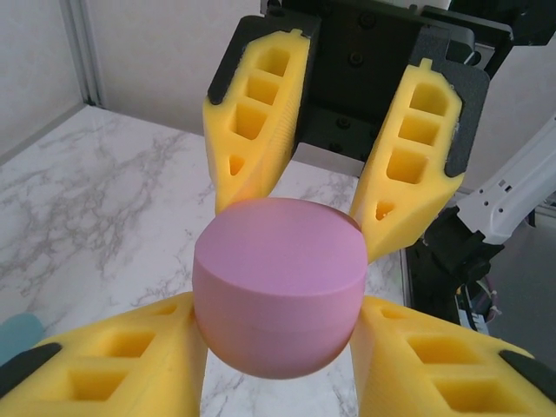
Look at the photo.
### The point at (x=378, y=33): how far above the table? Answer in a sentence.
Its height is 39.0cm.

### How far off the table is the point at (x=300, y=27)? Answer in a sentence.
It's 38.8cm up.

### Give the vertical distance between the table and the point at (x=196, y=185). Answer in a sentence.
It's 0.0cm up.

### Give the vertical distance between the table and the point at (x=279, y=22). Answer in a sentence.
It's 38.8cm up.

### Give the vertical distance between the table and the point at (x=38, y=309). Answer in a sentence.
It's 0.0cm up.

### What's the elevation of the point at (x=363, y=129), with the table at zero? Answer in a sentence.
Its height is 34.9cm.

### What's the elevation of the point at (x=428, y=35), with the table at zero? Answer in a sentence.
Its height is 39.6cm.

